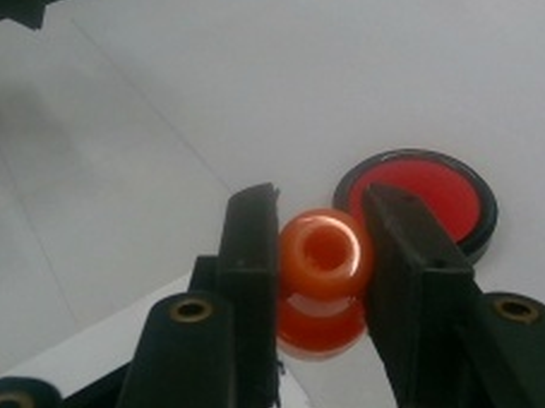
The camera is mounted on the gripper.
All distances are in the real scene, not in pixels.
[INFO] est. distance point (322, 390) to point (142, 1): 37 cm
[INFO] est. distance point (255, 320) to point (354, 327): 3 cm
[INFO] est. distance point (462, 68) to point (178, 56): 19 cm
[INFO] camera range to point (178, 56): 37 cm
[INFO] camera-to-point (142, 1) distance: 44 cm
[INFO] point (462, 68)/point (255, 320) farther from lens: point (462, 68)
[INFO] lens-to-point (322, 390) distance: 19 cm
